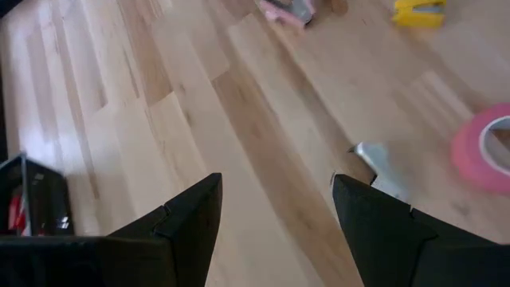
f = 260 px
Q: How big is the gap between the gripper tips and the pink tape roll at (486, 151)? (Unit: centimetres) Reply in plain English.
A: The gap between the jaw tips and the pink tape roll at (486, 151) is about 15.6 centimetres.
